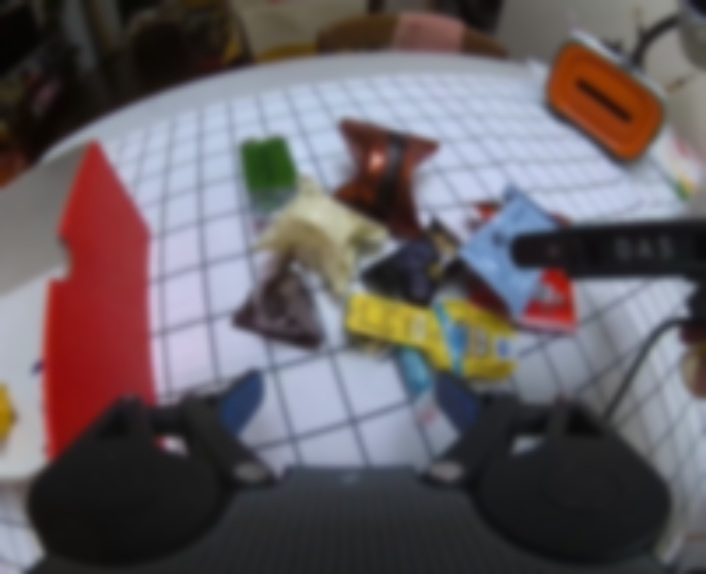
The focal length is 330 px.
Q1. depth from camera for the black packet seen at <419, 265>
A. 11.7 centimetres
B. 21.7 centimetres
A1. B.

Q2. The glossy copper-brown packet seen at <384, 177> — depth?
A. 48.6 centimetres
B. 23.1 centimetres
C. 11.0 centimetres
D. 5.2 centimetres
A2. B.

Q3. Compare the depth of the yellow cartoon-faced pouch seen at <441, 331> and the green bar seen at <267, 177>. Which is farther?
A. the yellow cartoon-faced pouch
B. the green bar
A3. B.

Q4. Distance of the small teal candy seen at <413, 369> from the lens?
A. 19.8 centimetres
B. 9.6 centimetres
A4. A.

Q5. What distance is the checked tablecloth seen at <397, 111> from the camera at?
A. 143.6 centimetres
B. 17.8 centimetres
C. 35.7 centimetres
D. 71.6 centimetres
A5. C.

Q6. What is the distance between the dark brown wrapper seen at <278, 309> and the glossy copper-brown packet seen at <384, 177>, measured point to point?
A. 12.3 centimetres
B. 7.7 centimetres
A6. A.

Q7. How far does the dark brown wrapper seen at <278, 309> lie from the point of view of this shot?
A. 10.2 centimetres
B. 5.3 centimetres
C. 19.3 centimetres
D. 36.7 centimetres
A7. C.

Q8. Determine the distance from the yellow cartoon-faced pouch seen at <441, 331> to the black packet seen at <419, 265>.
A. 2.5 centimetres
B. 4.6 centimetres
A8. B.

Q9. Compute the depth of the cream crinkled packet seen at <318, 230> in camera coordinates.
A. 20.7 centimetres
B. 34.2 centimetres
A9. A.

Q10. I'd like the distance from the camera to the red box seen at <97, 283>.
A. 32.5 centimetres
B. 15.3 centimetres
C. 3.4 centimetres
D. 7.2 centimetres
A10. B.

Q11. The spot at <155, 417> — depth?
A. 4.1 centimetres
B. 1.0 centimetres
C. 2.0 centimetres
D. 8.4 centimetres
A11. D.

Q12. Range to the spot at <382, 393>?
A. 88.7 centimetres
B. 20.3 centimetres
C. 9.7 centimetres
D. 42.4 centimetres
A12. B.

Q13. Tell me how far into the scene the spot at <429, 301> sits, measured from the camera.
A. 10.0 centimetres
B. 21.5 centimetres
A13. B.

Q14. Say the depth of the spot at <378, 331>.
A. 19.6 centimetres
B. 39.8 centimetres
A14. A.

